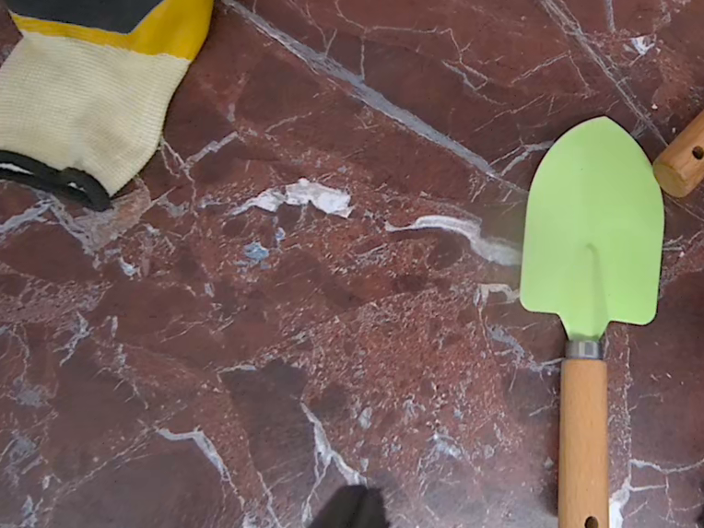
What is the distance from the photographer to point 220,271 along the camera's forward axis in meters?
0.327

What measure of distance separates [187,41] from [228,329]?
0.129m

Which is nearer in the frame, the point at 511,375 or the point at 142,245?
the point at 511,375

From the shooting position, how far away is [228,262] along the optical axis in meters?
0.327

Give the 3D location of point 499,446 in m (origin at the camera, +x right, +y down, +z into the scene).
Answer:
(0.073, 0.082, 0.305)

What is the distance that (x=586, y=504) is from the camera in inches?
10.48

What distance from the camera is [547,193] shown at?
0.292 meters

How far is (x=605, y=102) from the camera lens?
0.975 feet

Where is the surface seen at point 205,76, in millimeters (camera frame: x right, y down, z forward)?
(-67, -88, 329)

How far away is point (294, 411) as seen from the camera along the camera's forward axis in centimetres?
32.1

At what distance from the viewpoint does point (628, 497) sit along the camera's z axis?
0.967 ft

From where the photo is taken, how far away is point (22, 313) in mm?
340

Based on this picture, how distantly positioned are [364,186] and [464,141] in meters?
0.054

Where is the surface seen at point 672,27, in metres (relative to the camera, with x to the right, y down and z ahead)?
(0.170, -0.118, 0.291)

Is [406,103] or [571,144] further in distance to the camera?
[406,103]

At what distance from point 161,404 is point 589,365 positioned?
0.639 feet

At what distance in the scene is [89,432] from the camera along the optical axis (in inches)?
13.18

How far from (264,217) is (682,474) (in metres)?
0.236

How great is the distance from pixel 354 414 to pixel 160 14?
0.194m

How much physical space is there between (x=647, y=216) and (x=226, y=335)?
0.688 ft

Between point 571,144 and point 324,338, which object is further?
point 324,338
